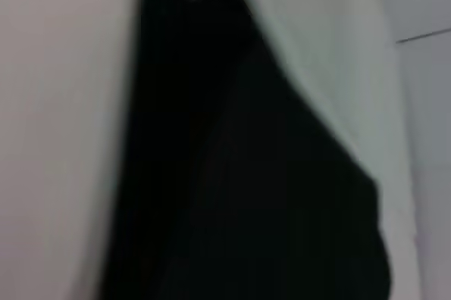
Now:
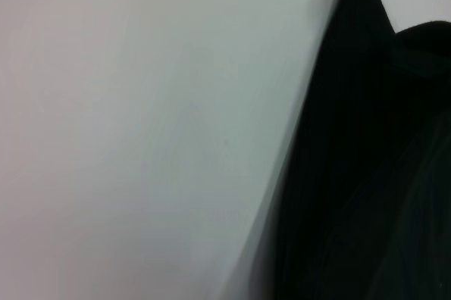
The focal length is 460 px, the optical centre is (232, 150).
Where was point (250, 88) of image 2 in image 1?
[63, 58]
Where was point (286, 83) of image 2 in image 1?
[98, 53]
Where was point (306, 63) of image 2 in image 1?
[114, 35]
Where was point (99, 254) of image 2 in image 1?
out of view
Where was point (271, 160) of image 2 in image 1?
[96, 119]
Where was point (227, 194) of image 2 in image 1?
[57, 150]
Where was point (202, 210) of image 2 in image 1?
[36, 165]
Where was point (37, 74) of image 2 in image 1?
out of view
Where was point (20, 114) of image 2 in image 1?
out of view
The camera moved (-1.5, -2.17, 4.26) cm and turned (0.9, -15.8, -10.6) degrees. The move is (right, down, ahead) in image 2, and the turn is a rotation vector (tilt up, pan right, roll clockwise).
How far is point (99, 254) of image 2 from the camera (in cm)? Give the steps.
In image 1: out of view, so can't triangulate
Estimated depth ≈ 13.1 cm
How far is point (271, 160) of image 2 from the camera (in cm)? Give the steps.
In image 1: (96, 119)
Lens distortion: small
Without the rotation = (96, 119) rotated by (-0.9, 15.8, 10.6) degrees = (233, 115)
Shift in y = 115 − 160 = -45 px
Pixels from centre = 115 − 150 = -35 px
Depth = (focal length × move down − pixels from centre × move ahead) ÷ shift = (460 × (-2.17) − (-35) × 4.26) ÷ (-45) = (-998.2 − (-149.1)) ÷ (-45) = -849.1 ÷ (-45) = 18.9 cm
